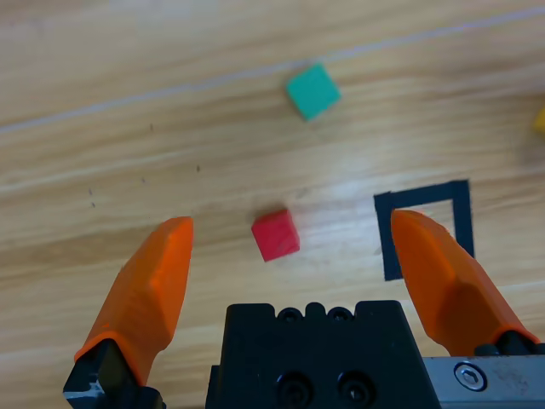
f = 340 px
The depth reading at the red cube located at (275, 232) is 35 cm.
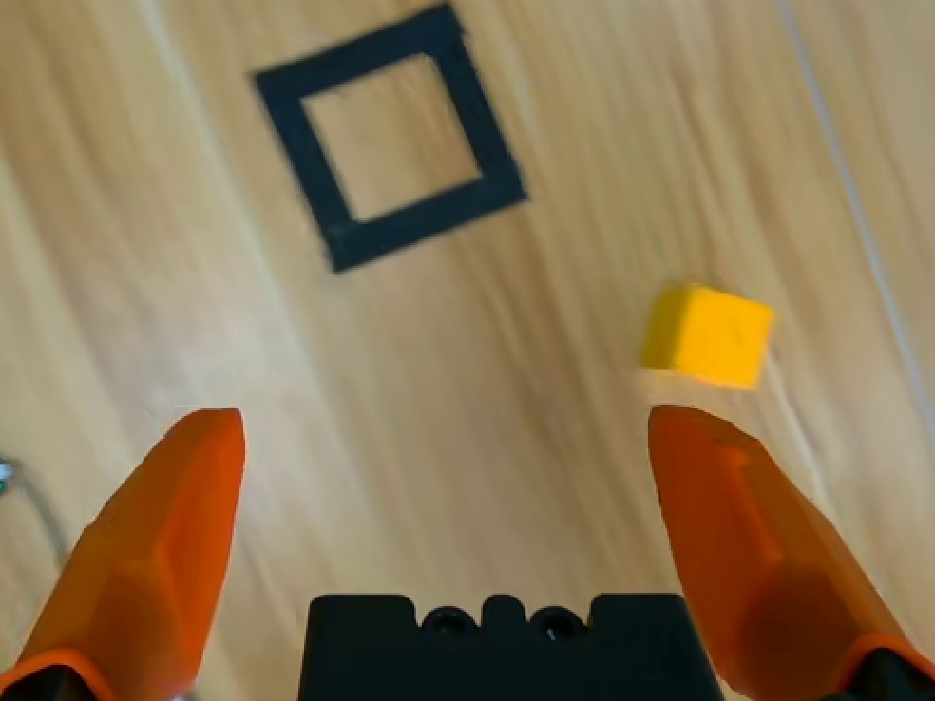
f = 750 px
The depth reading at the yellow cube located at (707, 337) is 33 cm.
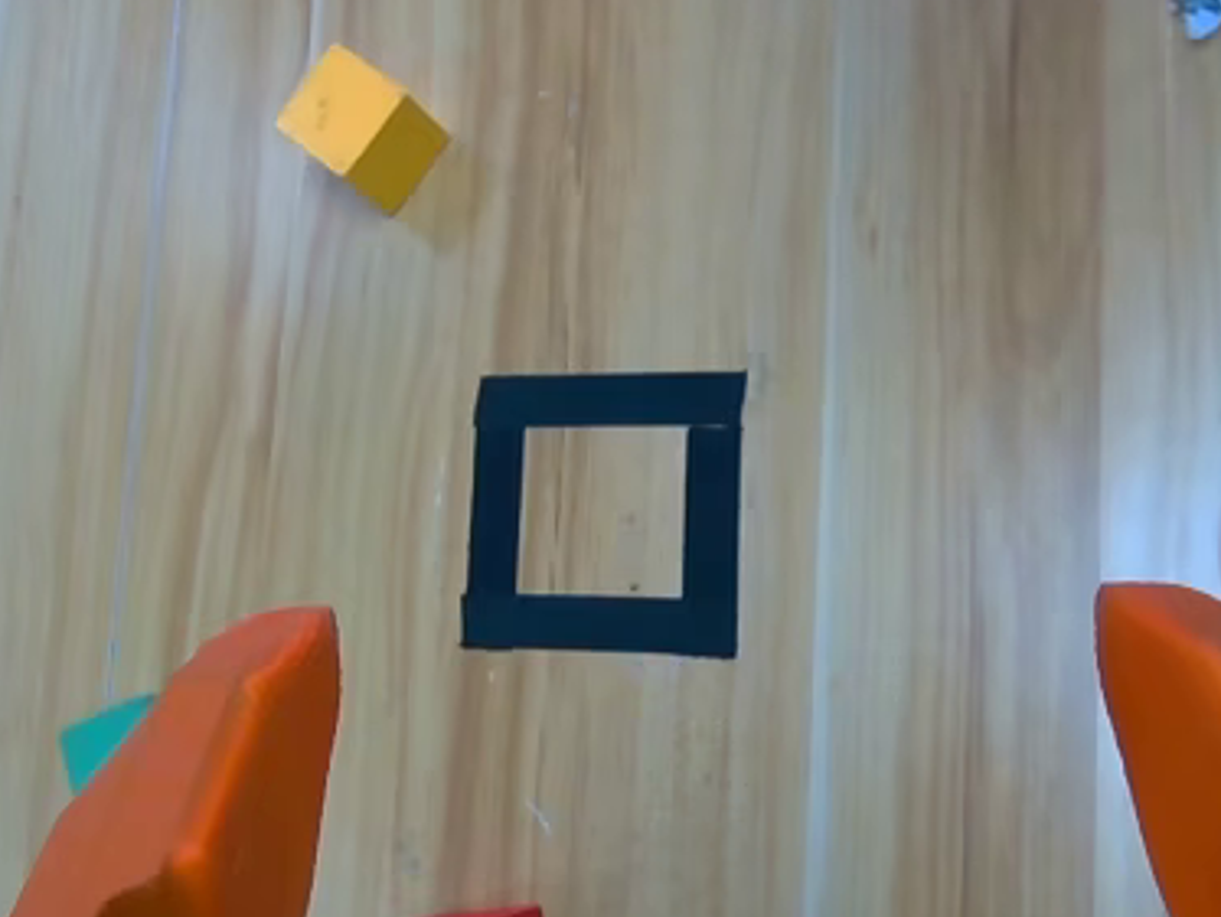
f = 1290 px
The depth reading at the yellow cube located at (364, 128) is 47 cm.
